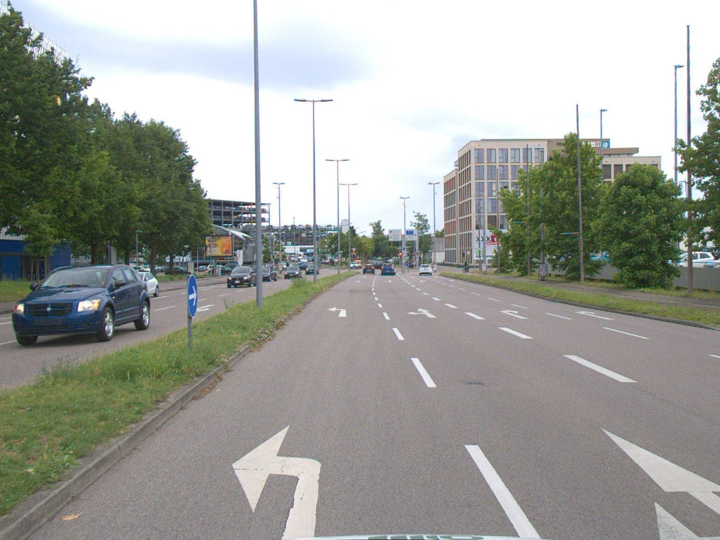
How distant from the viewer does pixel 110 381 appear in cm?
835

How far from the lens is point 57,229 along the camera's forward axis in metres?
56.8

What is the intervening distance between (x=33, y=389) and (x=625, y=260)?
36.1 meters

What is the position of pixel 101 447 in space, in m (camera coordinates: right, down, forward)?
(-1.96, 1.29, 5.60)

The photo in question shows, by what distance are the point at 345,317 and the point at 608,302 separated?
11.8 m

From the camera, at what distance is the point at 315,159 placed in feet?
163

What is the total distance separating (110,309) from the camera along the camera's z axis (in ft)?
49.6

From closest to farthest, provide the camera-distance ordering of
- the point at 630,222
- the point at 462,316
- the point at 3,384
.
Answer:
the point at 3,384
the point at 462,316
the point at 630,222

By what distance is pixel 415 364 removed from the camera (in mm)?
11346

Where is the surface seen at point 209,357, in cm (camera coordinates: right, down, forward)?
(-202, 112, 983)

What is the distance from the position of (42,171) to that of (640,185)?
33363mm

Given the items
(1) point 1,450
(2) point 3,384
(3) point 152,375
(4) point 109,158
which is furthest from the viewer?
(4) point 109,158

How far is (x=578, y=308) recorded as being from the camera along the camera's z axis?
27150 mm

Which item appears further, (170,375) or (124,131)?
(124,131)

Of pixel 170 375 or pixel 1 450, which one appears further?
pixel 170 375

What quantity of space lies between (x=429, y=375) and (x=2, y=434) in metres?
5.82

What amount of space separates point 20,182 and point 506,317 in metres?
25.3

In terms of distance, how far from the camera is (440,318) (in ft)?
70.4

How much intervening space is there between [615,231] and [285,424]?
36.1 m

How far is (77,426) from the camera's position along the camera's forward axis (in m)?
6.21

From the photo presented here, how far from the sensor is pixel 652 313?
23.1 m

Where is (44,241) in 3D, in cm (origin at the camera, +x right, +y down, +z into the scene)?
(-2062, -179, 4836)

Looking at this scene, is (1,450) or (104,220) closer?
(1,450)
